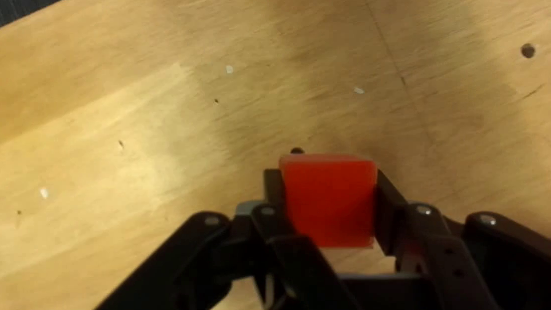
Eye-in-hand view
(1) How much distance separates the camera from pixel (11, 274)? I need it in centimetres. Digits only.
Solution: 22.3
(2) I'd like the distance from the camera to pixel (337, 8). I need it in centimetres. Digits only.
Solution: 23.6
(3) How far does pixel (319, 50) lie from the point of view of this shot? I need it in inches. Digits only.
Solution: 9.3
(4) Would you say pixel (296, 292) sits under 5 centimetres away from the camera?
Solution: No
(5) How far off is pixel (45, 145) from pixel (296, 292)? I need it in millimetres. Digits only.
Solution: 213
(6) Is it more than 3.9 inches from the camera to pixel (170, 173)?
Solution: Yes
